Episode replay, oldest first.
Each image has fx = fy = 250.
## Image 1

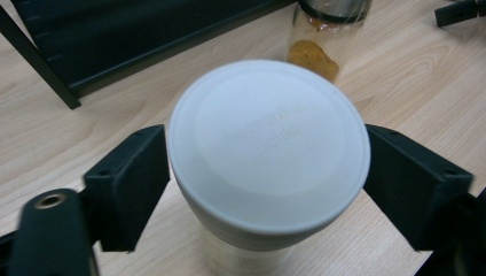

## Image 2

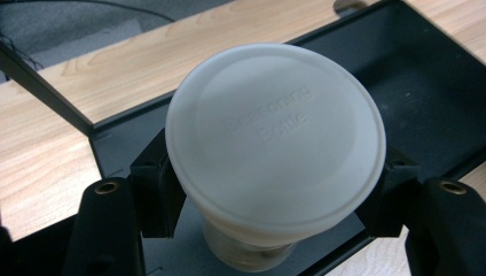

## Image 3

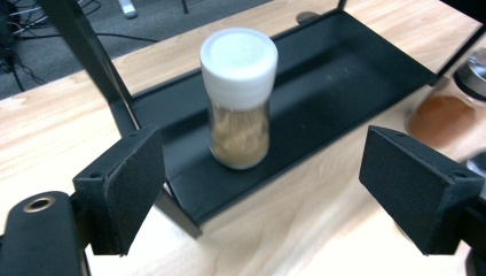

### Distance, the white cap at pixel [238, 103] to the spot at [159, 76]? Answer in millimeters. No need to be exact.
about 255mm

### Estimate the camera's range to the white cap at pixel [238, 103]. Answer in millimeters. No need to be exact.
about 218mm

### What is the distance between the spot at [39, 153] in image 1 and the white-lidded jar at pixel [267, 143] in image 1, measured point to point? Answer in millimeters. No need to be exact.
about 221mm

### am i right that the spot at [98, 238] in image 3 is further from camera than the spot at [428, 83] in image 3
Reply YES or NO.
NO

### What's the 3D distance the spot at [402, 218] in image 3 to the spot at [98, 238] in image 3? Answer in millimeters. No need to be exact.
about 94mm

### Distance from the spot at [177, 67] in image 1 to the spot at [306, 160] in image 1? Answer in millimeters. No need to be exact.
about 233mm

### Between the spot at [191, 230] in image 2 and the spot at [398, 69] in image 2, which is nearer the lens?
the spot at [191, 230] in image 2

